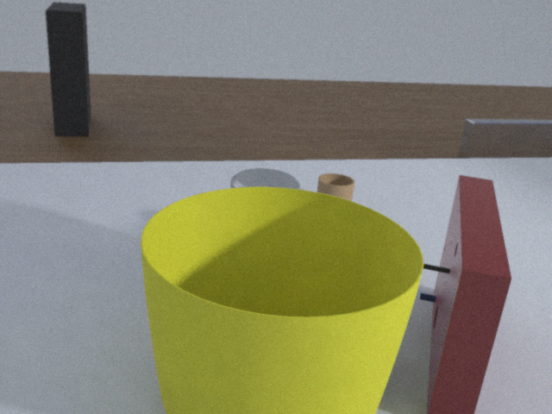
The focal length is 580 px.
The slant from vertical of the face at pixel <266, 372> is 5°.
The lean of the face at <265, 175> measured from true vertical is 90°.
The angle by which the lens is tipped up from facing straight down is 67°.
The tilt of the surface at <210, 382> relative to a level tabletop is 84°.
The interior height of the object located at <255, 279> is 123 mm.
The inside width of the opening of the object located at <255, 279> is 198 mm.
